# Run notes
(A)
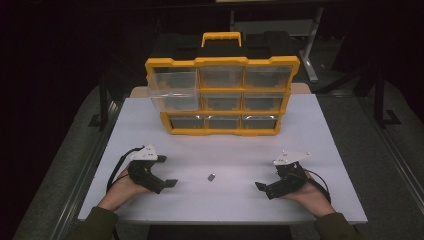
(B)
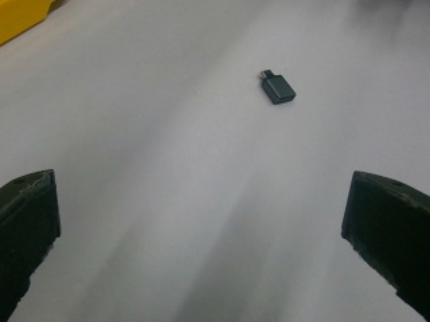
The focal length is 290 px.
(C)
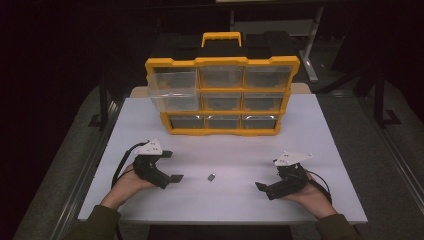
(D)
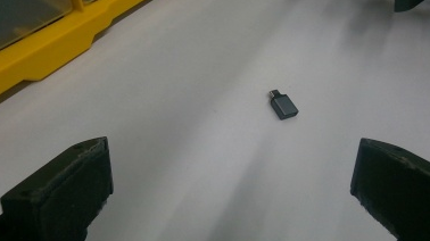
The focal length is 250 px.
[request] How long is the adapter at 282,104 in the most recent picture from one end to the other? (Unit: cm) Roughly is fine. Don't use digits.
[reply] three centimetres
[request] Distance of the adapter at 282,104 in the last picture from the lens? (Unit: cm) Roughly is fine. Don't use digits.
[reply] nineteen centimetres
